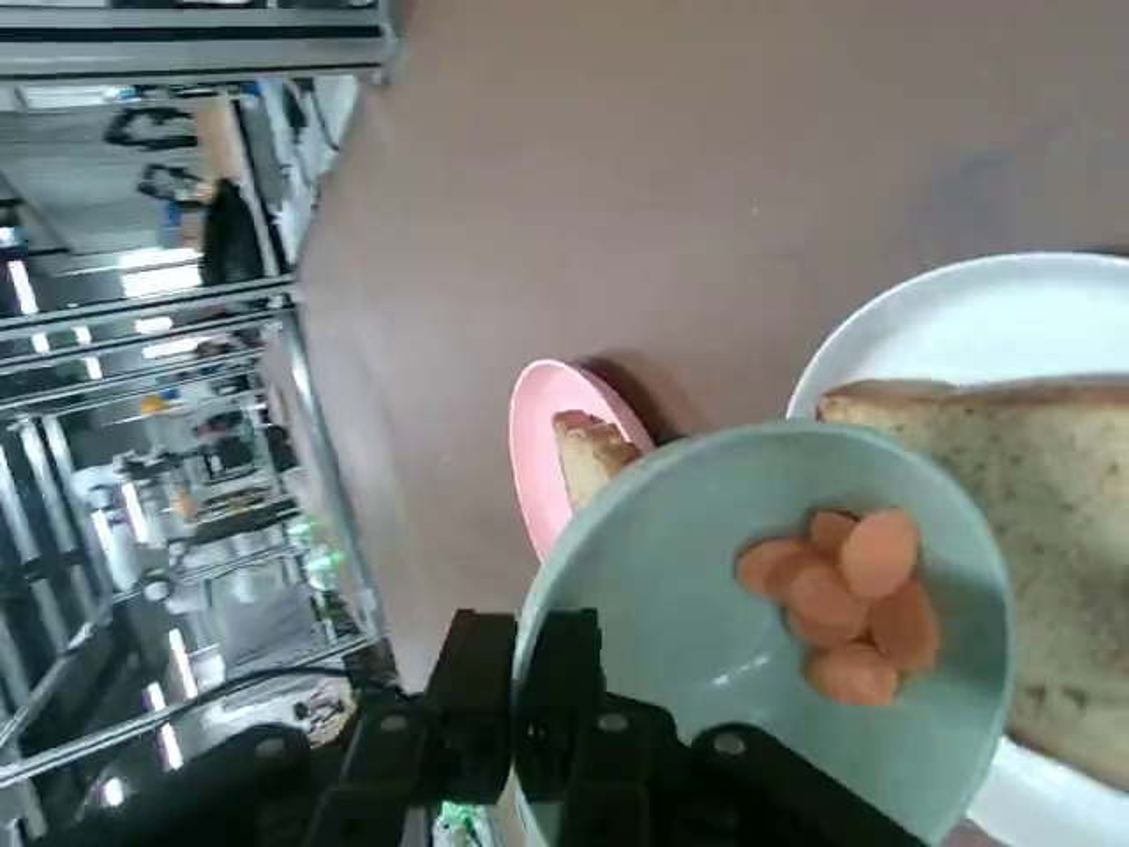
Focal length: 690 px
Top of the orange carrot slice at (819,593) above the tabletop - 4 inches
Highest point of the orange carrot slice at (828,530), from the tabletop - 3 inches
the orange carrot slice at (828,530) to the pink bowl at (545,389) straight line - 12 inches
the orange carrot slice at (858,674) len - 1 inch
